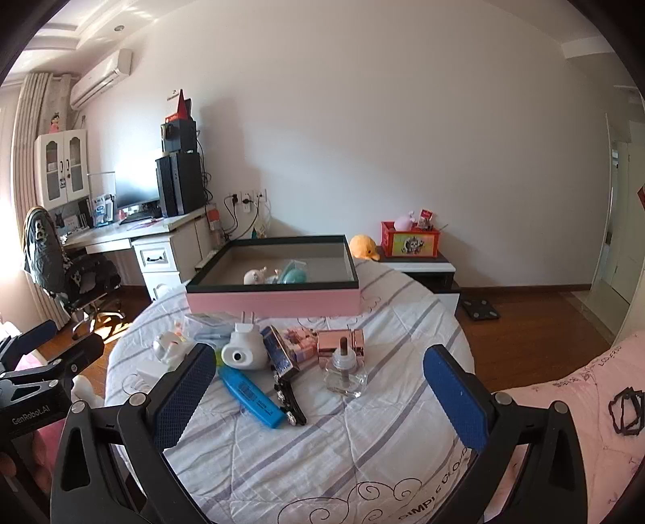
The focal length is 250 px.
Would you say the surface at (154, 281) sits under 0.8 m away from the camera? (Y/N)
N

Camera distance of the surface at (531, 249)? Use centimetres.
The camera is 147.1 cm from the surface at (531, 249).

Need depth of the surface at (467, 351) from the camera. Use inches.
About 11.0 in from the camera.

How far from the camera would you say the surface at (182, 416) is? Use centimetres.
About 7.0 cm.

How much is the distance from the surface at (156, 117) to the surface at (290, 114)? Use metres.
About 1.044 m, straight-line.

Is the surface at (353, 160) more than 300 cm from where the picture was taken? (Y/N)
N

